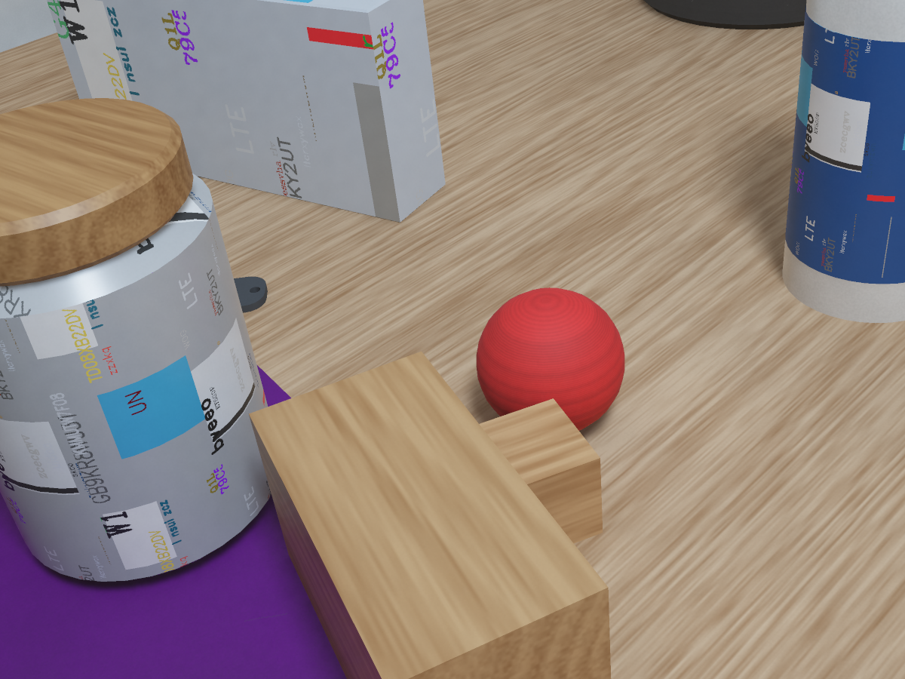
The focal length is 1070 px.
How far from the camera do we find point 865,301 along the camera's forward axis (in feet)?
1.109

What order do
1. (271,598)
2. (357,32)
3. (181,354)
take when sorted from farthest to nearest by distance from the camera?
(357,32), (271,598), (181,354)

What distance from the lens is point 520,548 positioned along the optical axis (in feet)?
0.700

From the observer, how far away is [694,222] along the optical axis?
0.403 m

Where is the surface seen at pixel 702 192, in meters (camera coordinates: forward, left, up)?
(0.421, -0.099, 0.058)

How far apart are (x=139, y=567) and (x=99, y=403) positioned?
54 mm

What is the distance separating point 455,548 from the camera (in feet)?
0.706

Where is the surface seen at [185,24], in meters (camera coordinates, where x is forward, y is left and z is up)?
(0.430, 0.108, 0.127)

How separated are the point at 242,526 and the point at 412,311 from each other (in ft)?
0.378

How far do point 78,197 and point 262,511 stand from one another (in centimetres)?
11.2

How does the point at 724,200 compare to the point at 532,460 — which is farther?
the point at 724,200

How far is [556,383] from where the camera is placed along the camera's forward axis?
0.943ft

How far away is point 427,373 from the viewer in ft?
0.864

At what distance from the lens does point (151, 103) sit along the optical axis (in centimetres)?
46.9

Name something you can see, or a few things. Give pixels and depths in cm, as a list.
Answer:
- ball [551, 355]: 28.7 cm

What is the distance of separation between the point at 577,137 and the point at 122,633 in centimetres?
29.5

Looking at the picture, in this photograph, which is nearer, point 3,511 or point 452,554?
point 452,554

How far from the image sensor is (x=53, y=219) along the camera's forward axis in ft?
0.728
